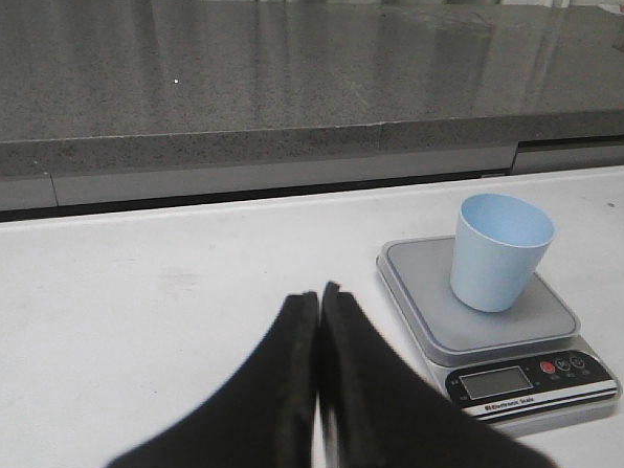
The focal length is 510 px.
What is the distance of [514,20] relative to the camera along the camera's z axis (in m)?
1.10

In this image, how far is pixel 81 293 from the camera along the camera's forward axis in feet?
1.59

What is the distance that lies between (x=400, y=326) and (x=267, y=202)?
0.783 feet

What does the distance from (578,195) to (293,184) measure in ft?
1.27

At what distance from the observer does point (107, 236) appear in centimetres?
55.6

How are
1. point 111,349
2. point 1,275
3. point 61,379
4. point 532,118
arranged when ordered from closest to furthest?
point 61,379
point 111,349
point 1,275
point 532,118

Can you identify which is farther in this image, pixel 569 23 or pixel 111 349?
pixel 569 23

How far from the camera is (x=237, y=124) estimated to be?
1.900 ft

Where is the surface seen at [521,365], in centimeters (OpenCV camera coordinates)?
(17.2, 10.8, 42.7)

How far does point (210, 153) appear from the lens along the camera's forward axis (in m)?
0.57

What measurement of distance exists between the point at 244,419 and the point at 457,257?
398 mm

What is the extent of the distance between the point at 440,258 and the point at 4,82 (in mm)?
559

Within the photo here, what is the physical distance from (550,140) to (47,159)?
2.107ft

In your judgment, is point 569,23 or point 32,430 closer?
point 32,430

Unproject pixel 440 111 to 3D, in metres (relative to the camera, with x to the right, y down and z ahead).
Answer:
(0.164, -0.157, 0.650)

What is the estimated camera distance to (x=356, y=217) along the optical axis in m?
0.62

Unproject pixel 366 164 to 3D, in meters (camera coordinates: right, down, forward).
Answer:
(0.070, -0.089, 0.653)

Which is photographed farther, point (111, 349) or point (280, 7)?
point (280, 7)

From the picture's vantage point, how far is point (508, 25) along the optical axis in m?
1.06

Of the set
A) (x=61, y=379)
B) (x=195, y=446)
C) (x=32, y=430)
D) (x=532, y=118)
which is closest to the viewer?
(x=195, y=446)

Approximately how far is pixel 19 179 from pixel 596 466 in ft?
1.91

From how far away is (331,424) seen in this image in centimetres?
9.2

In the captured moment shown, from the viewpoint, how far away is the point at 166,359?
1.417ft
